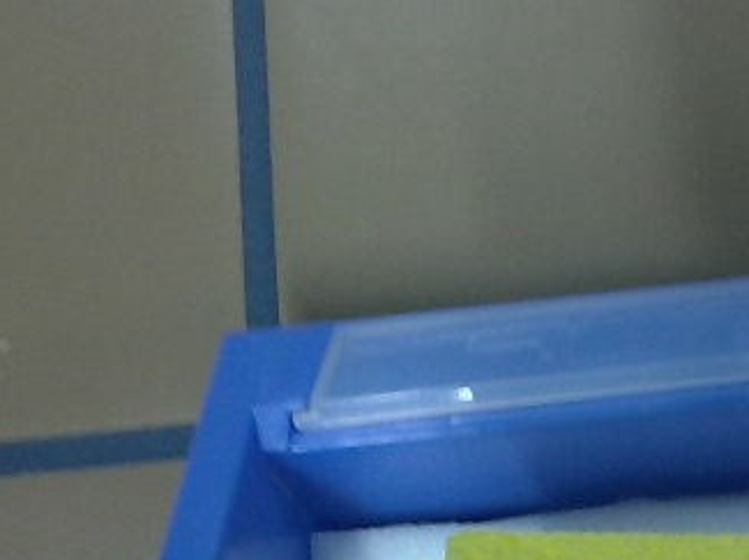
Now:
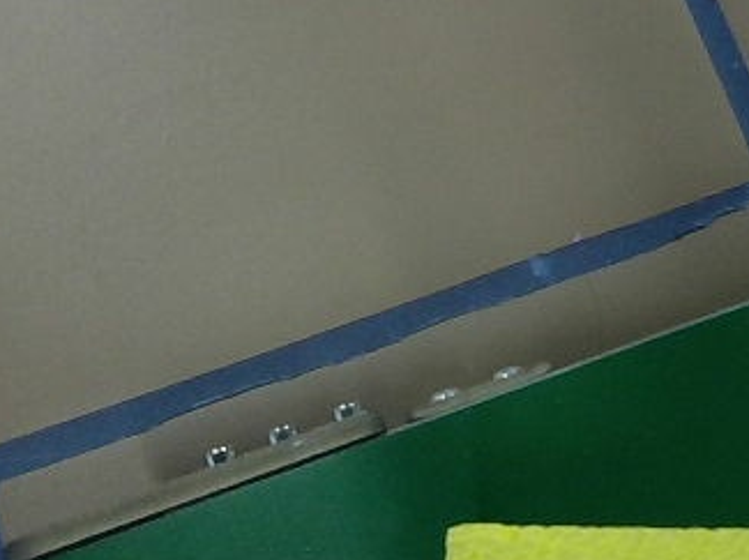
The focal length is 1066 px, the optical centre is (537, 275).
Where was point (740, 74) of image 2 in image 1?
out of view
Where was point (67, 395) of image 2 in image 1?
out of view
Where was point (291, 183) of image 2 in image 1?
out of view
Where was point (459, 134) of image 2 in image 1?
out of view
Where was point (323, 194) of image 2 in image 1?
out of view
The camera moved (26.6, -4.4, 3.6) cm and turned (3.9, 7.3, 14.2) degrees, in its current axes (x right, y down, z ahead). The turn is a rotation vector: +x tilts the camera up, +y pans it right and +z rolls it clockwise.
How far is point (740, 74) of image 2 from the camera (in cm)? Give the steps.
Same point in image 1: out of view, so can't triangulate
Estimated depth ≈ 31.7 cm
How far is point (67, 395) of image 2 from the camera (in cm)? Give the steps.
Same point in image 1: out of view, so can't triangulate
Estimated depth ≈ 28.7 cm
